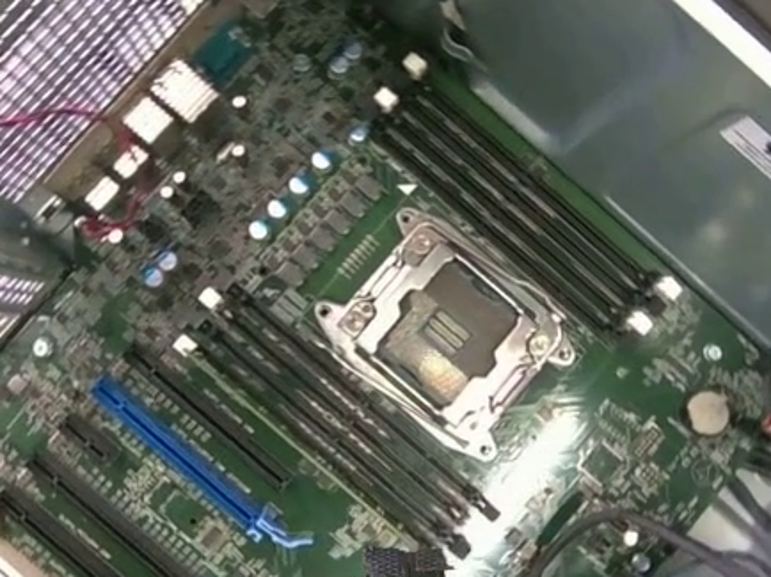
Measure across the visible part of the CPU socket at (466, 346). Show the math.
Real size ≈ 8.4 cm
Edge pixels: (375, 272), (521, 391)
Size in the image = √((521 − 375)² + (391 − 272)²) = 188 px
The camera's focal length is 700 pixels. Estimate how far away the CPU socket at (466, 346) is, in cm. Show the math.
Distance = focal length × real size ÷ size in the image = 700 × 8.4 ÷ 188 = 31.3 cm
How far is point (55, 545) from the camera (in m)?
0.296
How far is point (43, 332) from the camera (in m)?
0.308
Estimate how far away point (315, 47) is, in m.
0.320
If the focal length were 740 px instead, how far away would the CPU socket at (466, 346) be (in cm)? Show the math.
Distance = focal length × real size ÷ size in the image = 740 × 8.4 ÷ 188 = 33.1 cm
